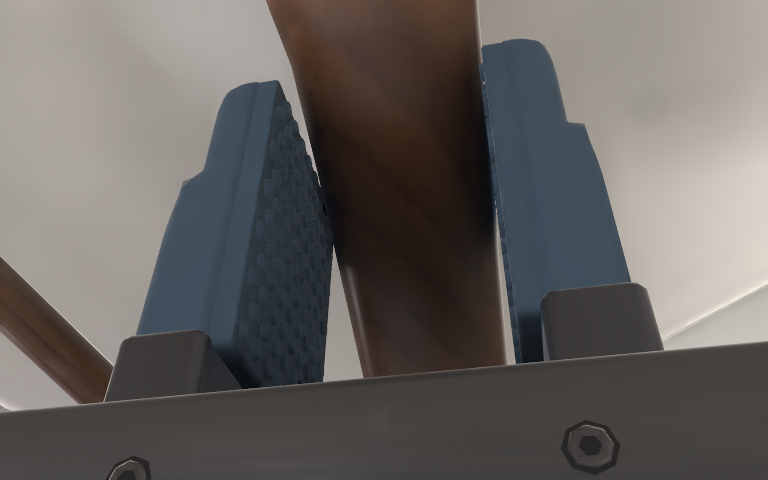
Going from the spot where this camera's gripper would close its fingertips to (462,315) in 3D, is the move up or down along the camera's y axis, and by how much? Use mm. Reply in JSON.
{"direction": "down", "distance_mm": 32}

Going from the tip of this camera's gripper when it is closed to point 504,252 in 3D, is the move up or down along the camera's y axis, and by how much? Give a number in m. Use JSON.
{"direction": "down", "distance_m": 0.019}

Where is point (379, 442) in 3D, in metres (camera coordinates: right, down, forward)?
(0.000, 0.019, 0.065)

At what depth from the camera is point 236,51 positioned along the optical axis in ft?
0.647

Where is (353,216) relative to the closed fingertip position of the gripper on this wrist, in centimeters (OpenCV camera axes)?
(-0.8, 1.3, 0.1)

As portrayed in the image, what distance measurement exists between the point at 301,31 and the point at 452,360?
0.228 ft

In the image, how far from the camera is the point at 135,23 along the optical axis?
19.6 cm

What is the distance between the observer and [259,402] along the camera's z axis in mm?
70

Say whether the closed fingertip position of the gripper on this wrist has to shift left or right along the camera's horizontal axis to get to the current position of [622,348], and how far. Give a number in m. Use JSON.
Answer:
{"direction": "right", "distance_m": 0.022}

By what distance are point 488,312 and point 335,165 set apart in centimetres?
4.2

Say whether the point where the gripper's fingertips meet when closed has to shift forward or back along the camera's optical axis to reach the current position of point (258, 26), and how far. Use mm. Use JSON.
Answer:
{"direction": "forward", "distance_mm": 64}

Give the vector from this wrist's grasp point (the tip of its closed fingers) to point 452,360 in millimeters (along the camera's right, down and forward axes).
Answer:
(11, 42, 12)

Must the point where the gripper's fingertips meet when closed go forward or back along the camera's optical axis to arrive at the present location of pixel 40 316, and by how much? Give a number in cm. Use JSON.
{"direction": "forward", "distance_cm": 2.3}

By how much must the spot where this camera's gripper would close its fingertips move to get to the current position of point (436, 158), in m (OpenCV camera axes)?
(0.007, 0.003, -0.006)

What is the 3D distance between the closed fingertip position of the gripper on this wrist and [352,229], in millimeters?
18

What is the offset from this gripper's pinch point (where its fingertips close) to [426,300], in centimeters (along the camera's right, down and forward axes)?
(0.6, 2.9, 0.7)

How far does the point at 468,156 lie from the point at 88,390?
99 mm

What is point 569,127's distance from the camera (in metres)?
0.096

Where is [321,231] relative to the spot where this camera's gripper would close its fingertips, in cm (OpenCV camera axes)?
(-1.5, 1.6, 0.4)

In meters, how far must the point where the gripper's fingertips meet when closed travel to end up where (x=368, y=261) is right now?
0.023
